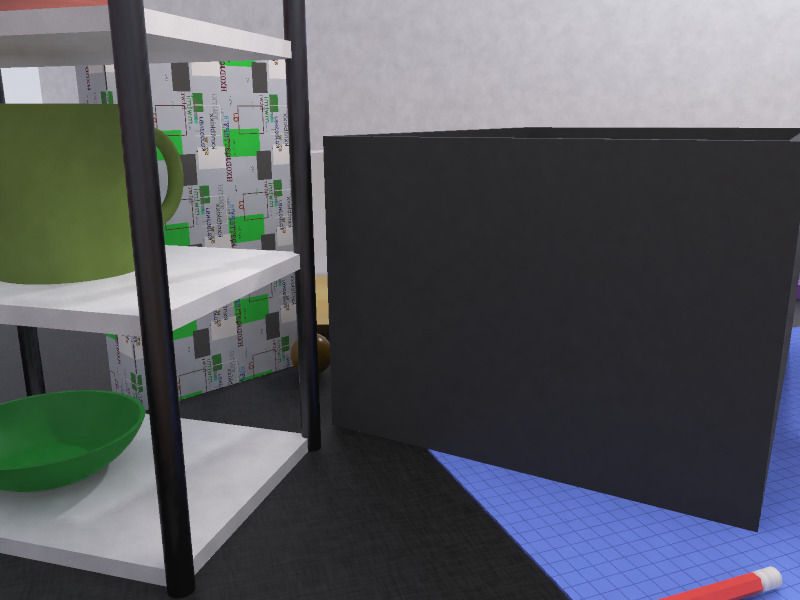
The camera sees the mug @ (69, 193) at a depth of 15.3 inches.
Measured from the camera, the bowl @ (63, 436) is 19.8 inches away.
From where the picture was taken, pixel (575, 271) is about 17.0 inches away.
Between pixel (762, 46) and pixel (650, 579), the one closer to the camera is pixel (650, 579).
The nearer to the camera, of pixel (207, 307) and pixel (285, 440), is pixel (207, 307).
